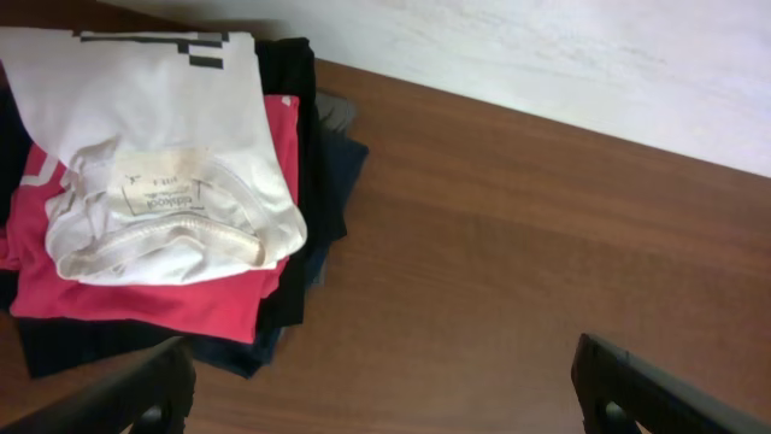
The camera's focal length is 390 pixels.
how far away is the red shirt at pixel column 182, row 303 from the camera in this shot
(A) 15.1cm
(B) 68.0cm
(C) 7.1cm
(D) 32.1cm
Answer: D
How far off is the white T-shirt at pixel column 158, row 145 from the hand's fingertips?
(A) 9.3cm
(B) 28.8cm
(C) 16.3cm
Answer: B
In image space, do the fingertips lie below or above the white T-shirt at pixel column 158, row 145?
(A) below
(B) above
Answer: A
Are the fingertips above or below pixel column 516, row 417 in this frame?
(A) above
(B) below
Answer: A
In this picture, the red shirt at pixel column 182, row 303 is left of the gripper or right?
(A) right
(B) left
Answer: B
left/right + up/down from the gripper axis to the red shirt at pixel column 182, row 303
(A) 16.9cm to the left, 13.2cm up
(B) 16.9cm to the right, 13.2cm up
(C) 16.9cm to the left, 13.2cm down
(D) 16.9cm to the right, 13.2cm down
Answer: C
